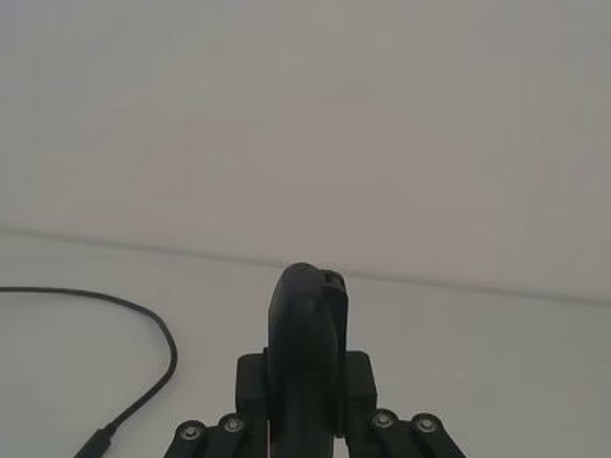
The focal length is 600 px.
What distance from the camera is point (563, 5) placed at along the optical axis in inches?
17.99

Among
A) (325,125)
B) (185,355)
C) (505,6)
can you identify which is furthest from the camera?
(325,125)

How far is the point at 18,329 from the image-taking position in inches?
16.76

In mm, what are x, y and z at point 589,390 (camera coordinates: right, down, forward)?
(179, 103, 378)

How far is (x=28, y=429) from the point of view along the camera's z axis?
12.77 inches

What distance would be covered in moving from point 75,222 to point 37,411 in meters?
0.313

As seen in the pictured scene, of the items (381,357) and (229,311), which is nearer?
(381,357)

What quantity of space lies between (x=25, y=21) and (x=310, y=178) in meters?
0.295

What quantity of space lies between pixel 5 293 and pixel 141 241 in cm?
15.6

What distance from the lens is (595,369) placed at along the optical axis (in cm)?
40.1

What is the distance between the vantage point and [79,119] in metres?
0.567

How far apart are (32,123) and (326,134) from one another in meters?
0.291

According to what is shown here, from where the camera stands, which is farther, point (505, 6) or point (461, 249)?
point (461, 249)

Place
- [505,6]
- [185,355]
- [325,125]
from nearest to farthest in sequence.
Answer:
[185,355] < [505,6] < [325,125]

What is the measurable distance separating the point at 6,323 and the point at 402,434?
1.256 feet

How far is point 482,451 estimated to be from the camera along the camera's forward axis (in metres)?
0.323

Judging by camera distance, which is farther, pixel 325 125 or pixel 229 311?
pixel 325 125

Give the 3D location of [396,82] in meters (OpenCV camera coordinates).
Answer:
(0.074, -0.120, 0.499)

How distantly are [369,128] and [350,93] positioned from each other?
0.110 feet

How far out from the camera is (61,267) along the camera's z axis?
1.746 feet

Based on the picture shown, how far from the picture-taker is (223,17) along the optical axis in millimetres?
504

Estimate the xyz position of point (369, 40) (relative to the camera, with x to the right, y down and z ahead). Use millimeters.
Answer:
(51, -151, 490)

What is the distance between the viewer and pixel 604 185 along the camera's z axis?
503mm
